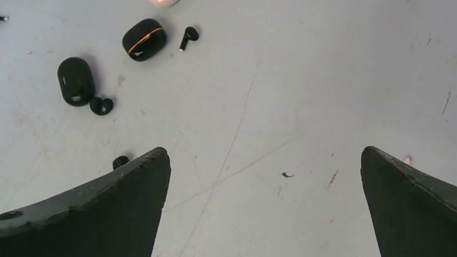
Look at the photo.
lateral correction for the small black curled earbud at (192, 36): left
fingertip advance needed to reach the small black curled earbud at (192, 36): 9.8 inches
